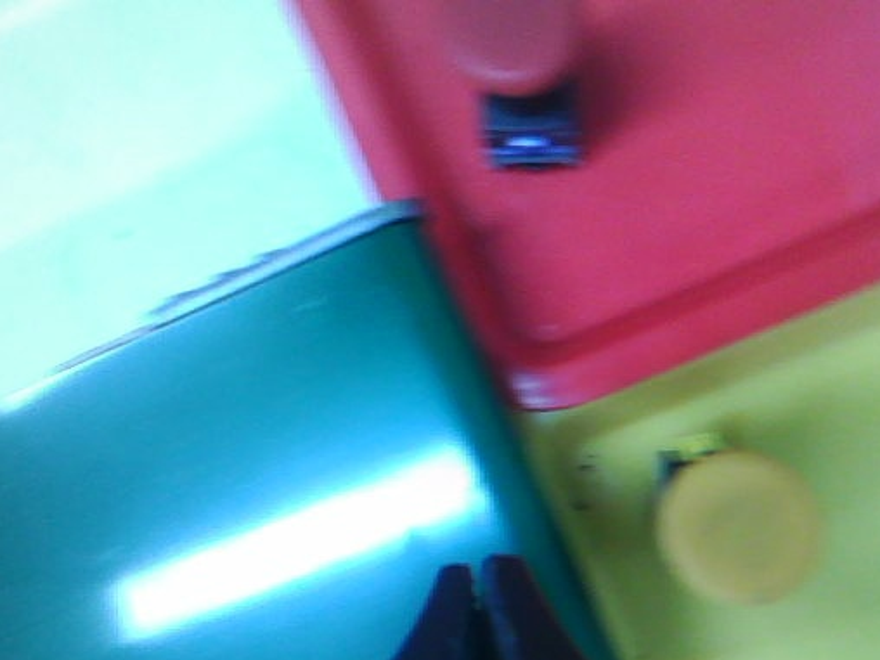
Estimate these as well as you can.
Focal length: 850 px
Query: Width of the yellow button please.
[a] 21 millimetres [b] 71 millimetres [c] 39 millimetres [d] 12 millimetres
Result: [c]
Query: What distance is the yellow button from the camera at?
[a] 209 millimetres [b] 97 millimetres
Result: [a]
